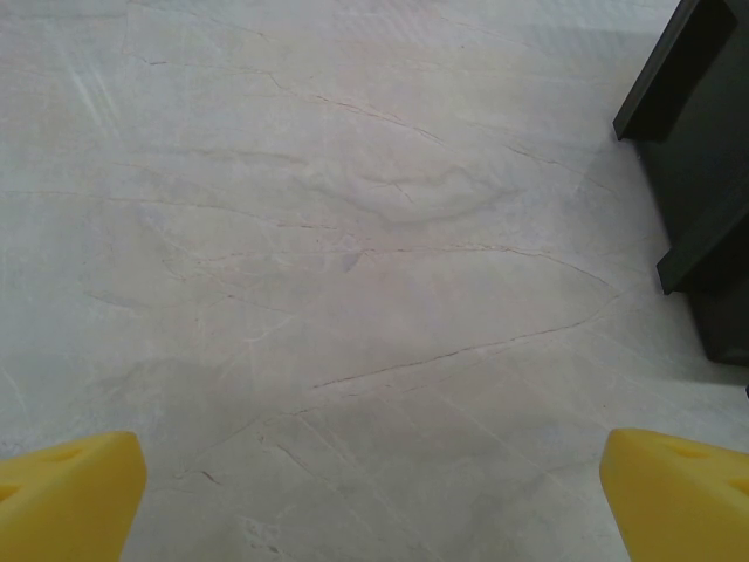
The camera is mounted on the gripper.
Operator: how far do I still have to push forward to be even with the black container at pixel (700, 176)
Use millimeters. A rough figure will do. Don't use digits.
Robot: one hundred four millimetres
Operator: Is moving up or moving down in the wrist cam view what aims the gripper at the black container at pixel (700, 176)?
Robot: up
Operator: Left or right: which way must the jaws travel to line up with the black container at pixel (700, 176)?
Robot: right
